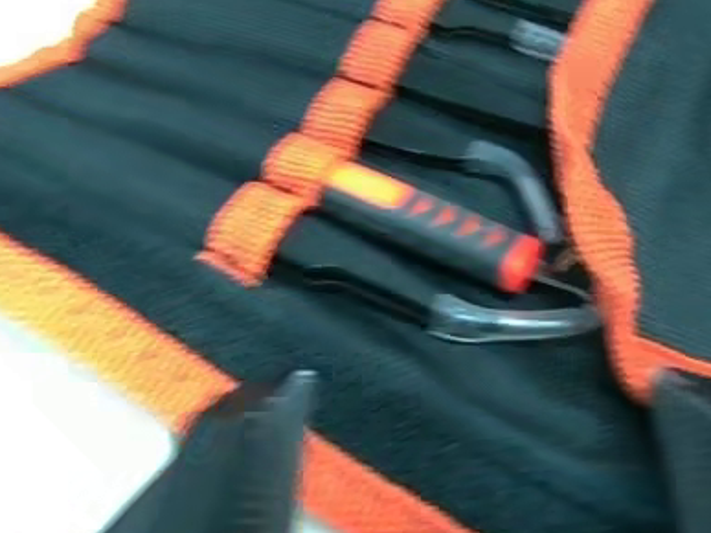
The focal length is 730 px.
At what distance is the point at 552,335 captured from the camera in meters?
0.108

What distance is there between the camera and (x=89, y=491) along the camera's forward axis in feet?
0.348

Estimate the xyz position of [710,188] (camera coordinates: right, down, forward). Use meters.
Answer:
(0.059, -0.013, 0.116)

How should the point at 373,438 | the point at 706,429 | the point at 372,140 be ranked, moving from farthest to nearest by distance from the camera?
the point at 372,140
the point at 373,438
the point at 706,429

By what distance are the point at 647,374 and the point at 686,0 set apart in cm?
8.1

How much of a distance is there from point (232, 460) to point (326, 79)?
8.8cm

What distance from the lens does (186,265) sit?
118mm

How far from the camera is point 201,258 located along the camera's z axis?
4.67 inches

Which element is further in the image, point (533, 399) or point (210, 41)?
point (210, 41)

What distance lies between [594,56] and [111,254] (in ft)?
0.296

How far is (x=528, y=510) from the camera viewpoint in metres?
0.083

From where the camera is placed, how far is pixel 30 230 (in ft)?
0.403

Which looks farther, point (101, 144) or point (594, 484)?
point (101, 144)

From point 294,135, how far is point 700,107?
72 millimetres

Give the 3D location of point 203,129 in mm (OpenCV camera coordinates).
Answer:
(-27, -24, 134)

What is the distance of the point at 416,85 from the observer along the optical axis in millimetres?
135

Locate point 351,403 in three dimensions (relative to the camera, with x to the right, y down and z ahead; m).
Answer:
(-0.001, 0.020, 0.104)

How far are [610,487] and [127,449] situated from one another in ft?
0.228

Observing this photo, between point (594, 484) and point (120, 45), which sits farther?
point (120, 45)

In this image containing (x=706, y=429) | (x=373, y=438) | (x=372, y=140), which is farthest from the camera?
(x=372, y=140)

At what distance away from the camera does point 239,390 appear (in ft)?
0.278

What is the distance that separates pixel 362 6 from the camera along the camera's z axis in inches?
5.80

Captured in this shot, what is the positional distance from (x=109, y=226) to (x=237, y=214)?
0.021 metres
